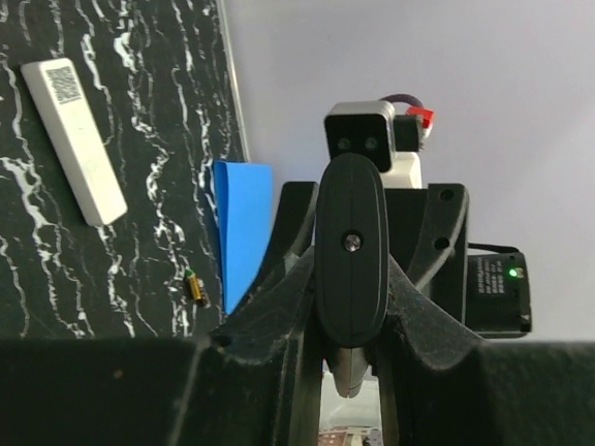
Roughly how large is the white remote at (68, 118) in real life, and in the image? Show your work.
Real size ≈ 14.8 cm
Opposite edges: (44, 61), (112, 220)
Apparent size = sqrt((112 - 44)^2 + (220 - 61)^2) = 173 px
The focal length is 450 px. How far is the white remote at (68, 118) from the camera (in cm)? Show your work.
Depth = focal length * real size / apparent size = 450 * 14.8 / 173 = 38.5 cm
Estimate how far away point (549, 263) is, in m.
0.76
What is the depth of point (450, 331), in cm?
8.3
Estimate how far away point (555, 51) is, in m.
0.67
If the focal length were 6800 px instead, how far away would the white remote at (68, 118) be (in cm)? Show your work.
Depth = focal length * real size / apparent size = 6800 * 14.8 / 173 = 581.7 cm
